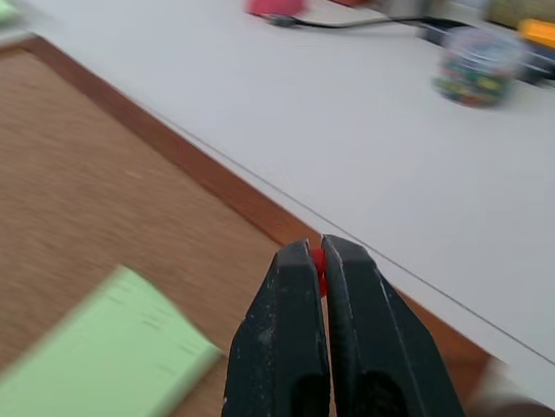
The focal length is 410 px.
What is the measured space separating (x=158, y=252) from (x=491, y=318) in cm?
15.4

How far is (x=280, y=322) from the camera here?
0.07 meters

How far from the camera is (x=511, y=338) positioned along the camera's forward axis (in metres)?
0.18

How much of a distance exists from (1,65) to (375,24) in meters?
0.35

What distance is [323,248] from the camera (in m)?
0.10

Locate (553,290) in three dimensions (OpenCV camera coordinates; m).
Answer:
(0.136, 0.041, 0.197)

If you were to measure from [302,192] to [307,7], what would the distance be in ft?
1.00

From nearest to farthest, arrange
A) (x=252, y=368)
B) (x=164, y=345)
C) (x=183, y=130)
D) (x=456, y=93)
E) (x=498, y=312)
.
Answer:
(x=252, y=368), (x=164, y=345), (x=498, y=312), (x=183, y=130), (x=456, y=93)

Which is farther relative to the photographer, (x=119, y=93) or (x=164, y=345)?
(x=119, y=93)

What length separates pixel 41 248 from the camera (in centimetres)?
17.9

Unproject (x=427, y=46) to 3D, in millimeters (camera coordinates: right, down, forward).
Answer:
(149, -161, 397)

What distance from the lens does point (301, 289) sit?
7.2 cm

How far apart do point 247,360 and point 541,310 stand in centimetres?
18.2

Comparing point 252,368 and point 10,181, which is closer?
point 252,368

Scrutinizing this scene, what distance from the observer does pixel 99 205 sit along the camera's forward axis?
19.9cm

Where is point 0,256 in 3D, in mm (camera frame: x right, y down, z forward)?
(-122, 21, 175)

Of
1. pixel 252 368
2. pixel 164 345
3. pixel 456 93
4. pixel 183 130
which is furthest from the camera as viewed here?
pixel 456 93

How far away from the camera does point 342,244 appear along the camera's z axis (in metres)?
0.09

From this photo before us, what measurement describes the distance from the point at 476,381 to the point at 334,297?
109 millimetres

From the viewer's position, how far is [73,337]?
152 millimetres

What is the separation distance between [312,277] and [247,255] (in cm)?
11.1

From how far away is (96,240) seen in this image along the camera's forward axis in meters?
0.18
